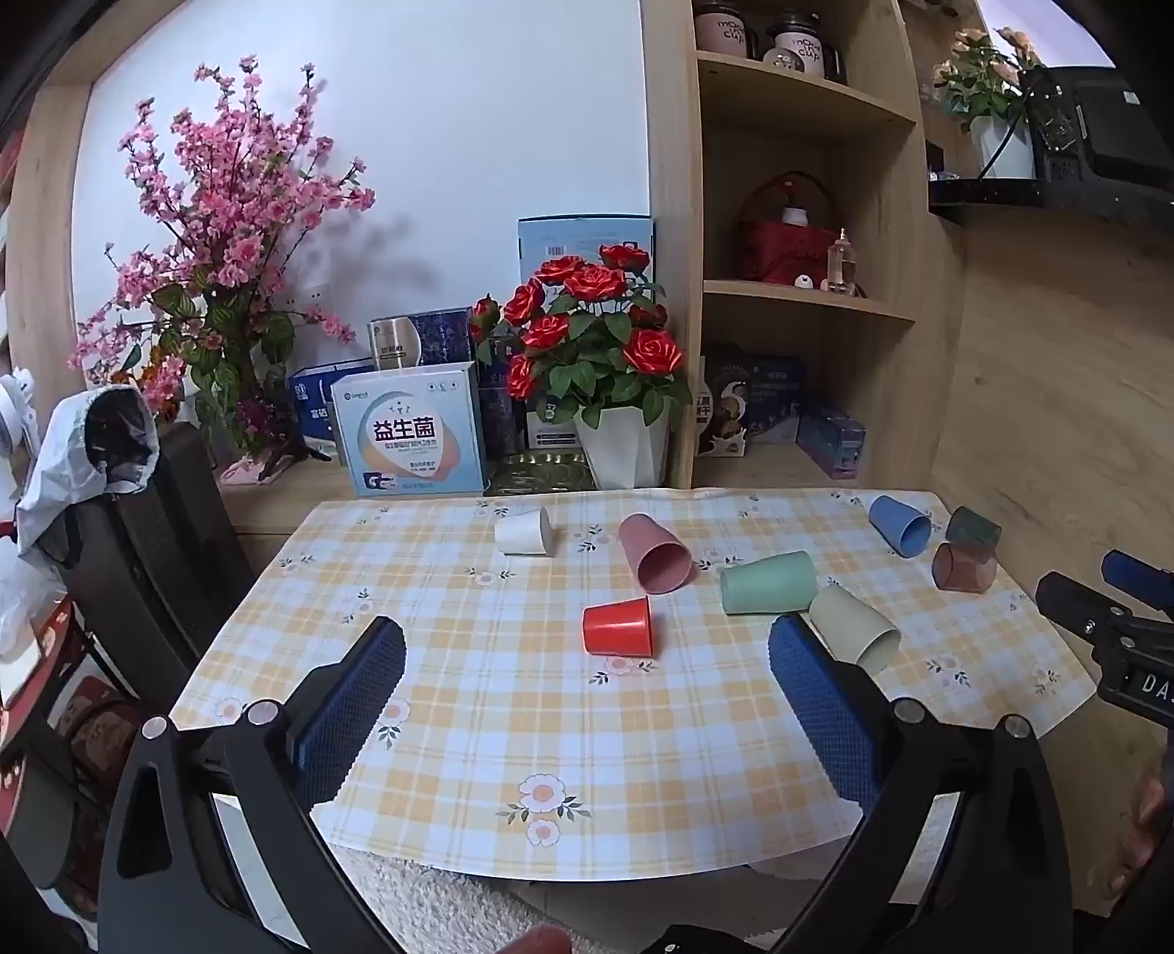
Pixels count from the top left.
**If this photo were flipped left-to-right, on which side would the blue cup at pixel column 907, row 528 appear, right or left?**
left

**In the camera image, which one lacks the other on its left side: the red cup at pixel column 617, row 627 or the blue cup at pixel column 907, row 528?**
the red cup

